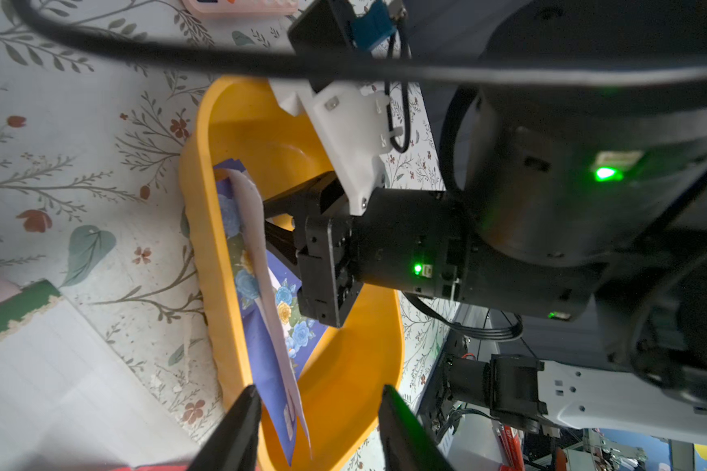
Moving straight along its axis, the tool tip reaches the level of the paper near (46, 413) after 0.019 m.
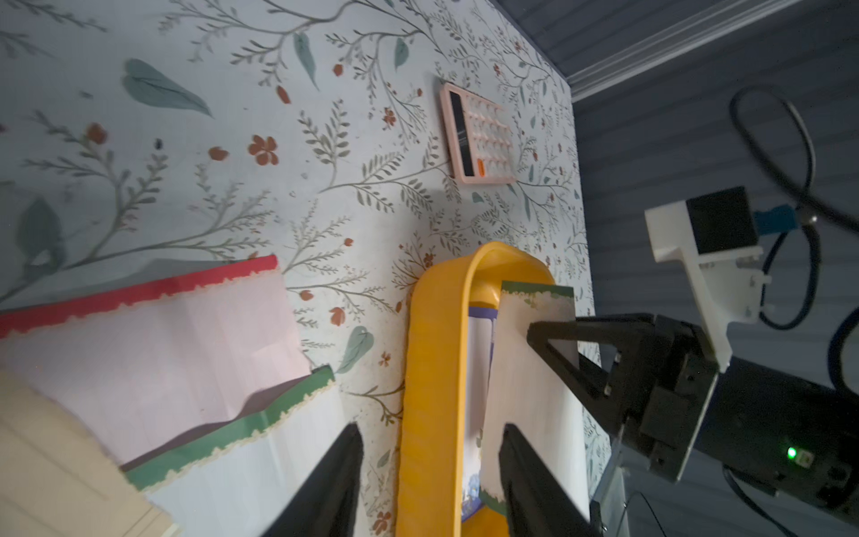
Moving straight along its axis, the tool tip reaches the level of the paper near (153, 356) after 0.034 m.
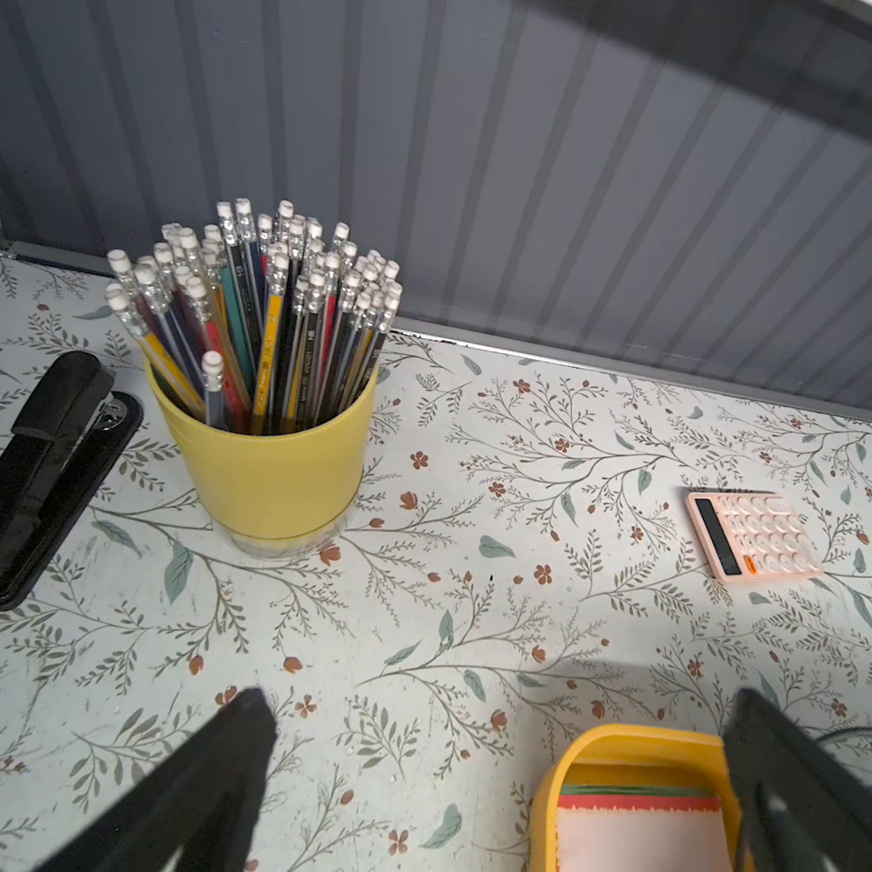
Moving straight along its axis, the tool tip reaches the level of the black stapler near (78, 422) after 0.229 m.
